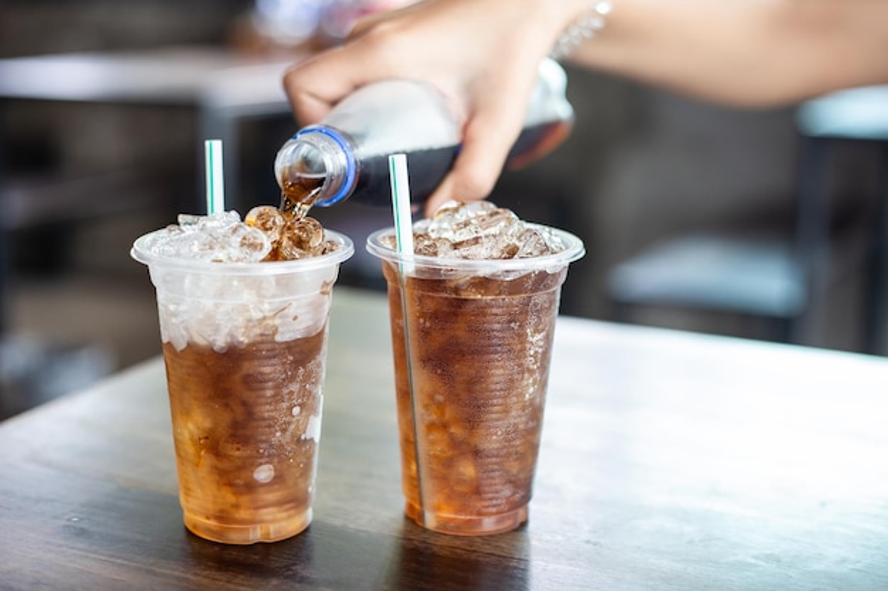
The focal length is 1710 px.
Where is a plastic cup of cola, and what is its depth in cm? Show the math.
Location: (244, 387)
Edges: (241, 262), (247, 543)
Size in the image = sqrt((247 - 241)^2 + (543 - 262)^2) = 281 px
Actual size ≈ 11.9 cm
Distance from the camera = focal length * actual size / size in the image = 1710 * 11.9 / 281 = 72.4 cm
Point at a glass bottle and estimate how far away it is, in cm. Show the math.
Location: (404, 132)
Edges: (277, 169), (569, 104)
Size in the image = sqrt((569 - 277)^2 + (169 - 104)^2) = 299 px
Actual size ≈ 14.5 cm
Distance from the camera = focal length * actual size / size in the image = 1710 * 14.5 / 299 = 82.9 cm
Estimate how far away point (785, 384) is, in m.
0.940
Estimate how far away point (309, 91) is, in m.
0.873
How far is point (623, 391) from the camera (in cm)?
92.6
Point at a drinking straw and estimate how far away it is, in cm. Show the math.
Location: (406, 268)
Edges: (397, 155), (423, 512)
Size in the image = sqrt((423 - 397)^2 + (512 - 155)^2) = 358 px
Actual size ≈ 15.1 cm
Distance from the camera = focal length * actual size / size in the image = 1710 * 15.1 / 358 = 72.1 cm
